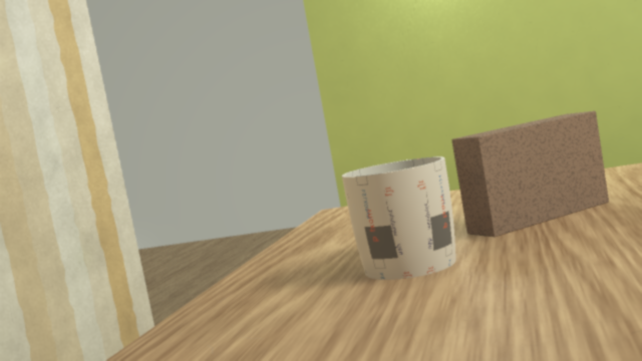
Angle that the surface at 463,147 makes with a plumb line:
0°
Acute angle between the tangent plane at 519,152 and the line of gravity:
0°
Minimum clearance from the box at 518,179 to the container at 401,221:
6cm
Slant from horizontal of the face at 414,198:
89°
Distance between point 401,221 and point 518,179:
16cm
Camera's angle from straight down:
85°
